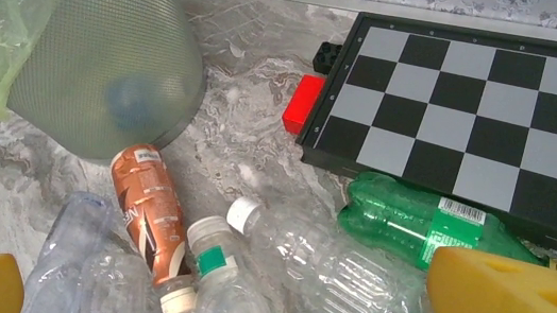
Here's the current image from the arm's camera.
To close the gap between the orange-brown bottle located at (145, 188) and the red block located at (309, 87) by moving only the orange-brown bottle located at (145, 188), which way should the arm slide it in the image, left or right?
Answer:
right
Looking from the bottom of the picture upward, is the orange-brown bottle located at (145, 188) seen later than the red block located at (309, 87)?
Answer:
no
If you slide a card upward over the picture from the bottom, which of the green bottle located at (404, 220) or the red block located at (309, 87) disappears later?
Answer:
the red block
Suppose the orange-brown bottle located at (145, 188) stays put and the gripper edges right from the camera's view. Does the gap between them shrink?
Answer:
no
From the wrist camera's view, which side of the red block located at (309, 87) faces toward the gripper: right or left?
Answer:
left
